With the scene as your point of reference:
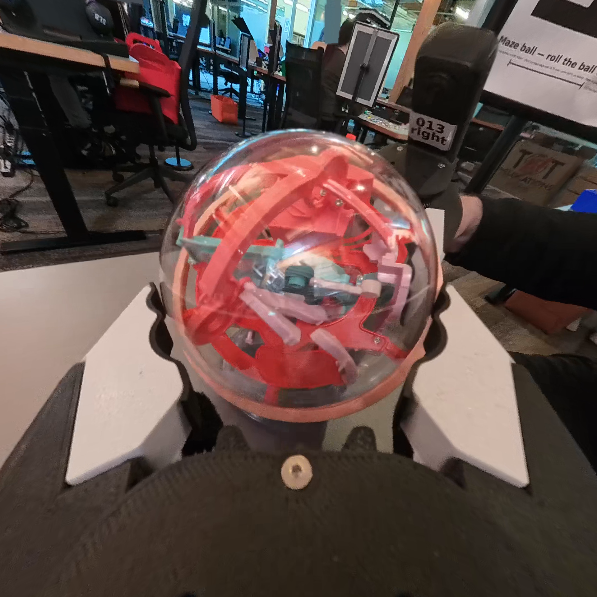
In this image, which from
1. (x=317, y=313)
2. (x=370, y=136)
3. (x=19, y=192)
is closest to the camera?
(x=317, y=313)

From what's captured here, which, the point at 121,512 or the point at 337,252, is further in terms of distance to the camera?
the point at 337,252

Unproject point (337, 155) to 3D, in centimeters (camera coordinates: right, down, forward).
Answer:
(1.8, -6.5, 11.4)

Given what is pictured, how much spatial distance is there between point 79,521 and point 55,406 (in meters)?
0.033

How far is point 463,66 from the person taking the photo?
15.1 centimetres

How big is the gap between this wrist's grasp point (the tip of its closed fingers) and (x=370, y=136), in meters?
3.552

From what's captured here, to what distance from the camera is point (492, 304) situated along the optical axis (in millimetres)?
1742

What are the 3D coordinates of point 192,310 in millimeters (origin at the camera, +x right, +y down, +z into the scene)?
(-47, 5, 111)

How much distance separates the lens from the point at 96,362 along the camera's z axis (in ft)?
0.256

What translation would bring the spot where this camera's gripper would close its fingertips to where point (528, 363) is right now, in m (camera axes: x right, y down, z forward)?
(0.329, 0.108, 0.207)

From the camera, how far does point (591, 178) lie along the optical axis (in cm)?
367.0

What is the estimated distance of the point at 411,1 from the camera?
4188 millimetres

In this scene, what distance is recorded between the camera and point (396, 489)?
0.047 meters

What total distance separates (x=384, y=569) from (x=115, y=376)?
7.7 centimetres

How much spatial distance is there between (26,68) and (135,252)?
2.355 ft

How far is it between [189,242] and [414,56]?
5610 mm

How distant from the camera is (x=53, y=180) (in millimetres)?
1047

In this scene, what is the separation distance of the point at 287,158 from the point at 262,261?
49 millimetres

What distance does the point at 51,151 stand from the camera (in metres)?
0.993

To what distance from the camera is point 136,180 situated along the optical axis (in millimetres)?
1609

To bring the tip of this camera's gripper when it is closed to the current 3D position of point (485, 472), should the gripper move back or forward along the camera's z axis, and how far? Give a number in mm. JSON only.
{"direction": "back", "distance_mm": 99}

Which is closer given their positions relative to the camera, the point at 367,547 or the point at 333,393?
the point at 367,547

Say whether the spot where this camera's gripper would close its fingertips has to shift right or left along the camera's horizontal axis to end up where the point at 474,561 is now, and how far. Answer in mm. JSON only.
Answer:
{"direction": "right", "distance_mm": 27}

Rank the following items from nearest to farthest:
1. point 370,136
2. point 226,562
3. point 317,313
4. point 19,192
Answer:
point 226,562, point 317,313, point 19,192, point 370,136

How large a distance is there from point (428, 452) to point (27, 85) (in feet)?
4.816

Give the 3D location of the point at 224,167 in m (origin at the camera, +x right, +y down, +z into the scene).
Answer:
(-0.034, -0.061, 0.116)

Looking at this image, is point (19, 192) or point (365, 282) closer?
point (365, 282)
